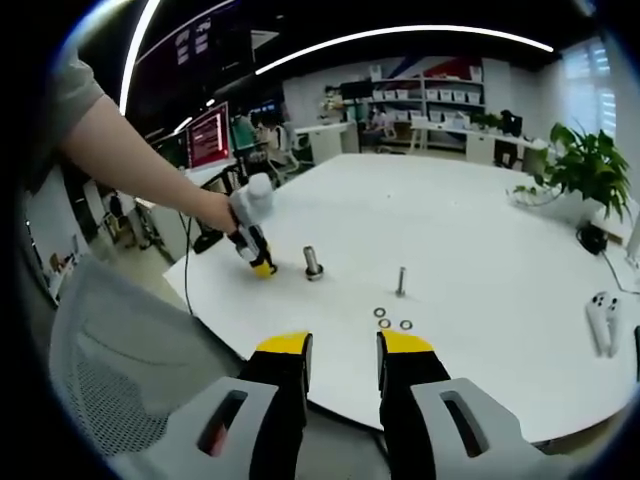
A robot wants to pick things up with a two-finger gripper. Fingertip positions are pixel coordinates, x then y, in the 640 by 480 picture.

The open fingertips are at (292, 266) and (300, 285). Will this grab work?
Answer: No

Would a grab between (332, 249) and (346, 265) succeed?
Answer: No

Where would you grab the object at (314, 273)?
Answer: [[299, 265], [323, 258]]

